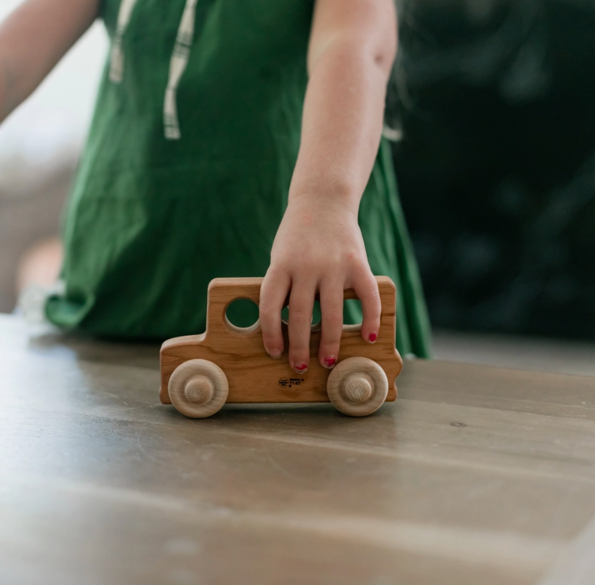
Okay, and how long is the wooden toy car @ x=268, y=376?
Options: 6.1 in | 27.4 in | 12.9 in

6.1 in

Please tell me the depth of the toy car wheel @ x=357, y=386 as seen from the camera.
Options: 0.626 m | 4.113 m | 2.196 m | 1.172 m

0.626 m

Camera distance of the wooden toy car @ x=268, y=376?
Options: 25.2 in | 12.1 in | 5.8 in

25.2 in

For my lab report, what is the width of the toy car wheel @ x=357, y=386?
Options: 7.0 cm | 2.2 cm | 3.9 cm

3.9 cm

